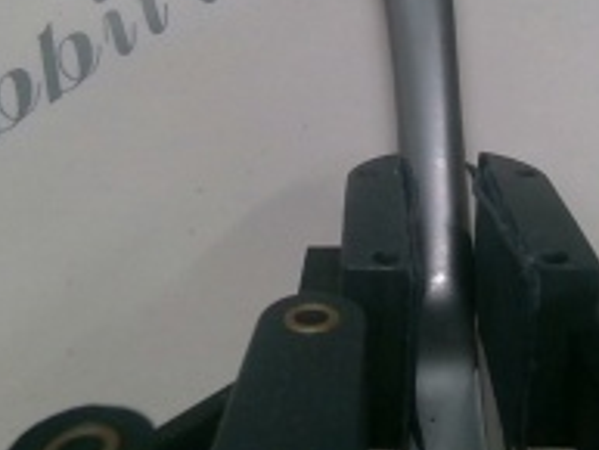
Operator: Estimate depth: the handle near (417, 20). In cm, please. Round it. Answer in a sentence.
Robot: In camera coordinates, the handle near (417, 20) has a depth of 12 cm.
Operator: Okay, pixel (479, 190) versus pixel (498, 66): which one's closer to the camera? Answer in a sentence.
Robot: Depth-wise, of pixel (479, 190) and pixel (498, 66), the nearer is pixel (479, 190).
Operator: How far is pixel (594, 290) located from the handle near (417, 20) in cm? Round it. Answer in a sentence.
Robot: The straight-line distance between pixel (594, 290) and the handle near (417, 20) is 7 cm.
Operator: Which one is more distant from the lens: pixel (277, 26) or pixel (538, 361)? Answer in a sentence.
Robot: Comparing pixel (277, 26) with pixel (538, 361), the object at greater depth is pixel (277, 26).
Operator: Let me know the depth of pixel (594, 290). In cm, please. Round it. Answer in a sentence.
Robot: By my estimate, pixel (594, 290) is 7 cm from the camera.
